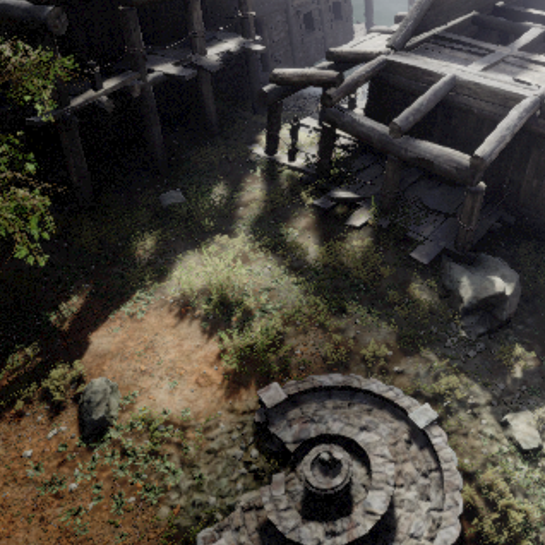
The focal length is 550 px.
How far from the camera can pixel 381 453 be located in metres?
8.86

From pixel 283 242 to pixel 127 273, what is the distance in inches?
147

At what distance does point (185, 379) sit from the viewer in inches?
445

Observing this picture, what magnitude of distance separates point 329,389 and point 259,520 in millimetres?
2480

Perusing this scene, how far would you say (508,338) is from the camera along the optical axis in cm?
1115

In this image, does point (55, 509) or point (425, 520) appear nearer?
point (425, 520)

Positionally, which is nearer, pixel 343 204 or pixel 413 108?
pixel 413 108

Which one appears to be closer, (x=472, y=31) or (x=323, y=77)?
(x=323, y=77)

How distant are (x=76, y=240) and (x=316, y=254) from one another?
5894mm

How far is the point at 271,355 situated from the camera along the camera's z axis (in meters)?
11.5

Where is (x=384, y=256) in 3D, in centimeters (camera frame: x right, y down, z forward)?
(280, -43, 1322)

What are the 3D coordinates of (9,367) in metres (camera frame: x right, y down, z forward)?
(-4.95, 1.75, 11.86)

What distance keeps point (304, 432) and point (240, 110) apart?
13521 millimetres

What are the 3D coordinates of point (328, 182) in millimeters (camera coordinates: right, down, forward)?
(1639, -2583, 15307)

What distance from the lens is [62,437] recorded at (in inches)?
420

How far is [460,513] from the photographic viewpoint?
8231mm

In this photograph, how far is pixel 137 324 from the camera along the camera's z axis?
41.0 feet

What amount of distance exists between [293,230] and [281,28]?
1197 centimetres

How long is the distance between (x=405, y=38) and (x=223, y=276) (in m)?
8.28

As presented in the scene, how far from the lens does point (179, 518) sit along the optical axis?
9313 millimetres

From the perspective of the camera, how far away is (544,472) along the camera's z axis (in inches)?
357

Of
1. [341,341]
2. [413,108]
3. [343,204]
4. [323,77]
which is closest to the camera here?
[341,341]

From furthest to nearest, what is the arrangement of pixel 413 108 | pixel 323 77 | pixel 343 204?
pixel 343 204
pixel 323 77
pixel 413 108
